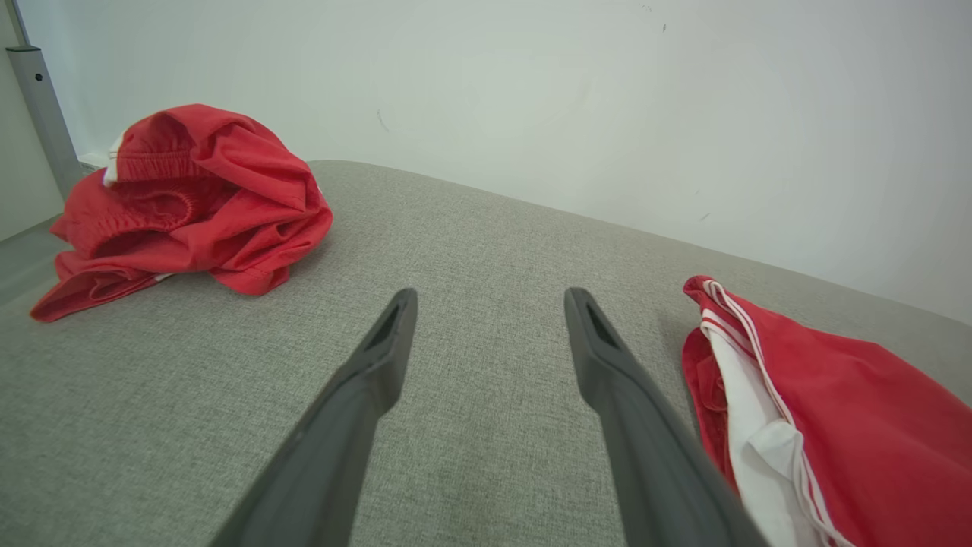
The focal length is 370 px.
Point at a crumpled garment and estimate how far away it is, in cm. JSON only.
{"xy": [190, 198], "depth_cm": 23.5}
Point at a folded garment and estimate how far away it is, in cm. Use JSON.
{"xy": [850, 394], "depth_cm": 19.9}
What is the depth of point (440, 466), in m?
0.172
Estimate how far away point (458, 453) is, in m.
0.177
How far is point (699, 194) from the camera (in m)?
0.583
